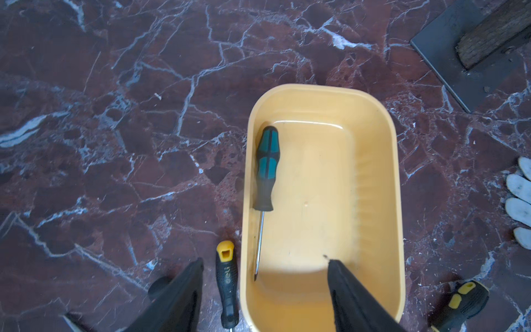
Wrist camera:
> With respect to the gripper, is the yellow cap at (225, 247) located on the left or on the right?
Left.
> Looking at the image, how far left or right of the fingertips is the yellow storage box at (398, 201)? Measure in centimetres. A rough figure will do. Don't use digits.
Right by fourteen centimetres.
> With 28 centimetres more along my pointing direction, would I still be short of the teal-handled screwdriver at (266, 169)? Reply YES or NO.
NO.
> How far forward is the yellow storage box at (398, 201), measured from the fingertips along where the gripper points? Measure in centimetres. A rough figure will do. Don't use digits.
Ten centimetres.
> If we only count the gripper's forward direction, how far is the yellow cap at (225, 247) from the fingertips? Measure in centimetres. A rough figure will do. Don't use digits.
Nine centimetres.
